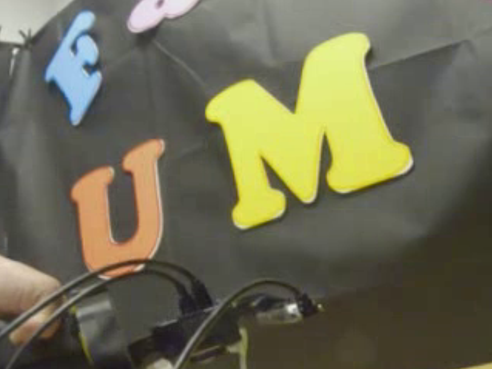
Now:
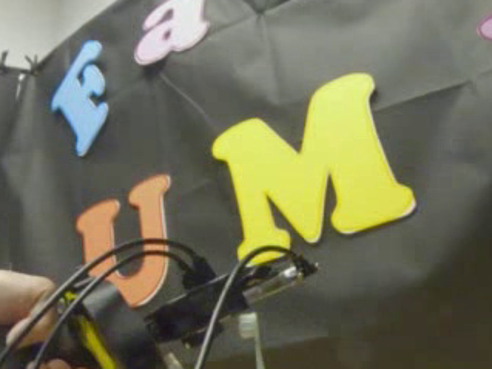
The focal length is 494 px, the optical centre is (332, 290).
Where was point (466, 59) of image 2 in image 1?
[463, 18]
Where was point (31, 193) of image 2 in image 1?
[25, 164]
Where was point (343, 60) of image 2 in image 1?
[337, 21]
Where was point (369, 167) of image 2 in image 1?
[365, 126]
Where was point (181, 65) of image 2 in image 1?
[174, 31]
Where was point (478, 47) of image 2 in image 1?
[476, 6]
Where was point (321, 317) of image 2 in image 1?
[315, 277]
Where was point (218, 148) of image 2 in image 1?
[211, 111]
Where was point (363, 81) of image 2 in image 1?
[358, 40]
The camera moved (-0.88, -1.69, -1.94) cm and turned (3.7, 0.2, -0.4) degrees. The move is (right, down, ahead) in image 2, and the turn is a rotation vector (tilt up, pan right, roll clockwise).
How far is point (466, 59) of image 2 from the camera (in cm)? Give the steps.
Same point in image 1: (463, 18)
Lens distortion: too large to triangulate
Depth by eye ≈ 70.7 cm
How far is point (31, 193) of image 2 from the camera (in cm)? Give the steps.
Same point in image 1: (25, 164)
Lens distortion: too large to triangulate
Depth by eye ≈ 129.4 cm
